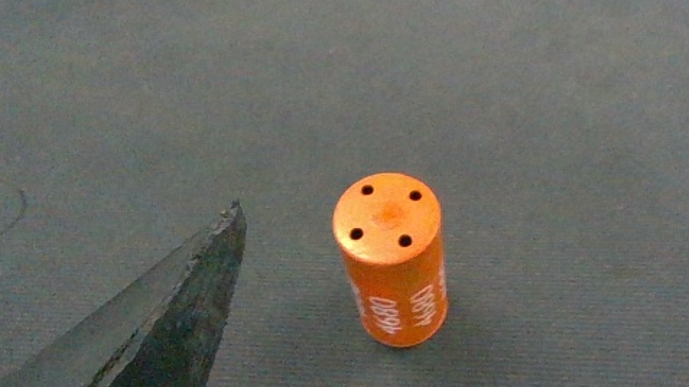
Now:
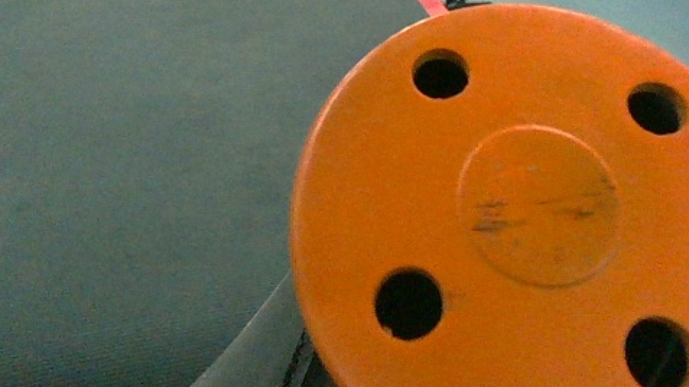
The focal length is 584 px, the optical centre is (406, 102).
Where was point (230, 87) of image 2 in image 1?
[634, 102]
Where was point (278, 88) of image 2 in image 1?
out of view
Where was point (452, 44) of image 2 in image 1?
moved
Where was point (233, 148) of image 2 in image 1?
[686, 237]
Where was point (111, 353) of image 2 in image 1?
out of view
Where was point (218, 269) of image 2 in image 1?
out of view
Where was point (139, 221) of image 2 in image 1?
[586, 380]
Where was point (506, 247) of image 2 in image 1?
moved
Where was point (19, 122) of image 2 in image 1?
[363, 128]
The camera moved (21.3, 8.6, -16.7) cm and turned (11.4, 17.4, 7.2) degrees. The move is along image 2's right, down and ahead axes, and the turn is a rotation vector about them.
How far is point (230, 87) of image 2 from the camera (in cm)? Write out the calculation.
Match in image 1: (634, 102)
Lens distortion: small
Corrected for the turn = (634, 102) rotated by (-11.4, -17.4, -7.2) degrees = (453, 200)
Shift in x = 453 - 230 = 223 px
Pixels from centre = 453 - 406 = 47 px
Depth = (focal length * move right - pixels from centre * move ahead) / shift = (584 * 21.3 - 47 * (-16.7)) / 223 = (12439.2 - (-784.9)) / 223 = 13224.1 / 223 = 59.3 cm
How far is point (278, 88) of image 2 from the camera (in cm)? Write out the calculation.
Match in image 1: out of view, so can't triangulate
Depth by eye ≈ 58.7 cm
